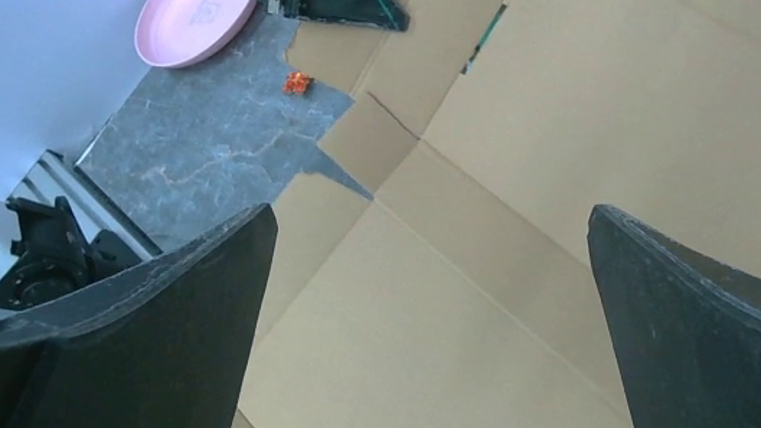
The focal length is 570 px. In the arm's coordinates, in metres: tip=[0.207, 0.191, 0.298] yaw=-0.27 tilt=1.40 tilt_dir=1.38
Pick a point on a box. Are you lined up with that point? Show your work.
Box: pixel (688, 69)
Spot straight below the gripper: (599, 363)
Error right in the picture ≈ 0.091 m
Error up in the picture ≈ 0.154 m
Picture right, in the arm's axes = (cos(yaw), sin(yaw)) = (cos(-0.27), sin(-0.27)) = (0.964, -0.267)
Picture up, in the arm's axes = (-sin(yaw), cos(yaw)) = (0.267, 0.964)
Move = error right · picture right + error up · picture up = 0.091 · (0.964, -0.267) + 0.154 · (0.267, 0.964) = (0.129, 0.124) m
Goal = tip + move = (0.207, 0.191) + (0.129, 0.124) = (0.336, 0.315) m
Length of the move = √(0.129² + 0.124²) = 0.179 m
Lined up (within 0.02 m)? 0.179 ≥ 0.02, so no
